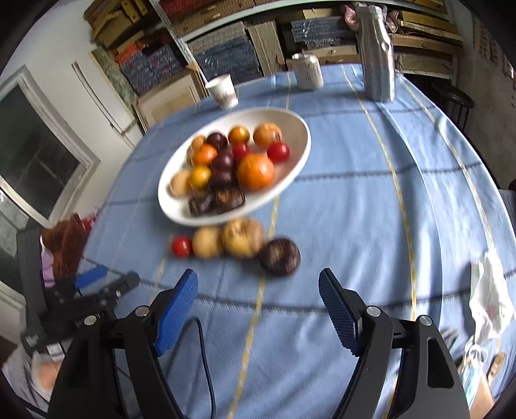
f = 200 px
What's the minimum gripper opening that fits around the dark purple fruit at 280,256? Answer: Something like 3.8 centimeters.
The dark purple fruit at 280,256 or the tomato at 278,151, farther from camera? Answer: The tomato sits farther back.
How far is the white plate at 292,125 from me, looking through this camera? Answer: I'd say 28.4 centimeters.
